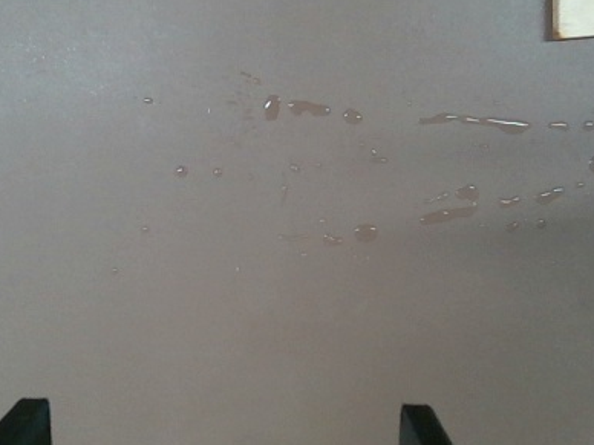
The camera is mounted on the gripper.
| range to pixel (x=137, y=352) | 66 cm |
| pixel (x=95, y=399) camera distance | 67 cm |
| camera depth of pixel (x=369, y=12) | 58 cm |
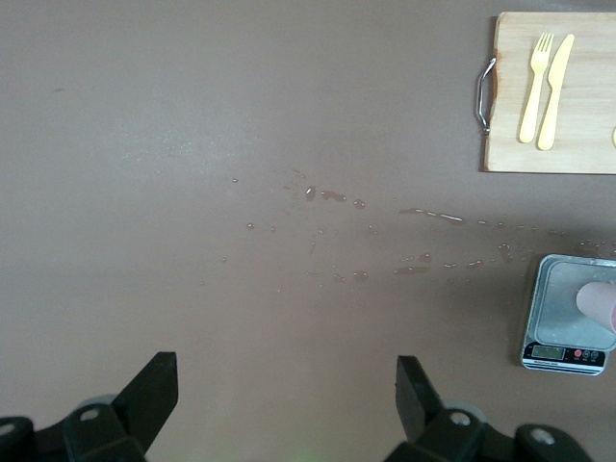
| range to pixel (x=529, y=137) | 58 cm |
| pixel (x=430, y=373) camera distance | 66 cm |
| camera depth of pixel (x=255, y=202) | 62 cm |
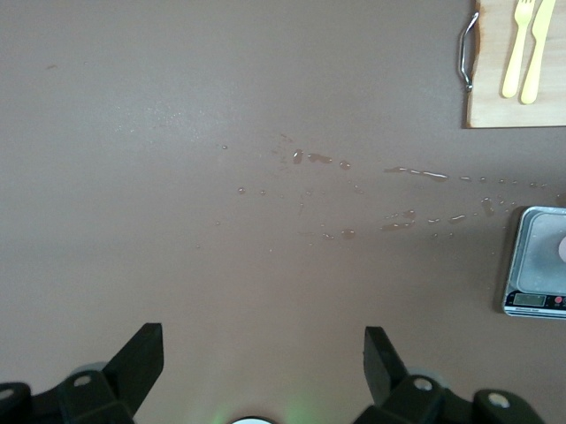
| range to pixel (x=240, y=97) | 57 cm |
| pixel (x=295, y=195) camera distance | 60 cm |
| camera depth of pixel (x=31, y=22) | 55 cm |
